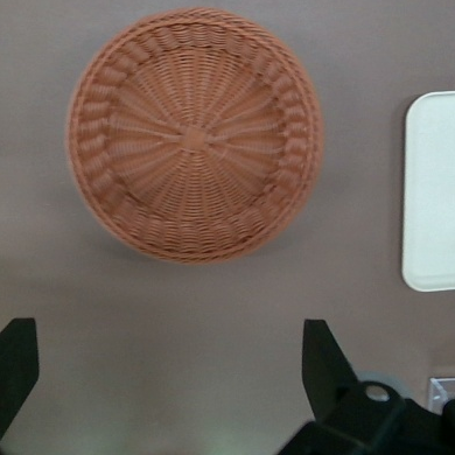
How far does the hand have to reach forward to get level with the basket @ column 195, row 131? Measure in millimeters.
Close to 408 millimeters.
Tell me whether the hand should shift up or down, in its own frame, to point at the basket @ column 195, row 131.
The gripper should go up.
